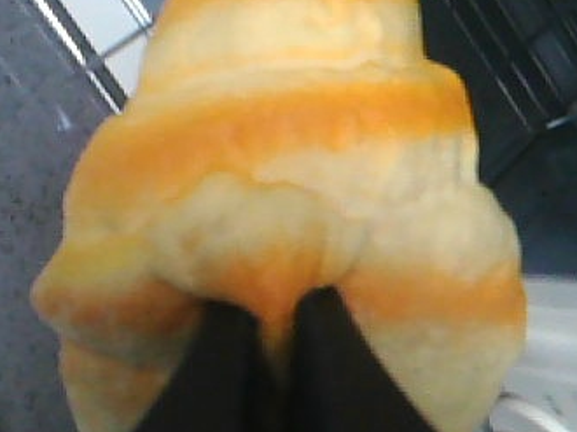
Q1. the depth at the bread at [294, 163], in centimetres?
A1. About 11.3 cm.

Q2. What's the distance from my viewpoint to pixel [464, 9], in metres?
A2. Close to 0.324 m.

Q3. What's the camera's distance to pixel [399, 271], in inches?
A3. Its depth is about 4.5 in.

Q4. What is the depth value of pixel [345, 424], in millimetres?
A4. Close to 83 mm.

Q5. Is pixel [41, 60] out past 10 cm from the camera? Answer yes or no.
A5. yes

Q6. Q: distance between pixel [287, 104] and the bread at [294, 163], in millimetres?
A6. Close to 9 mm.

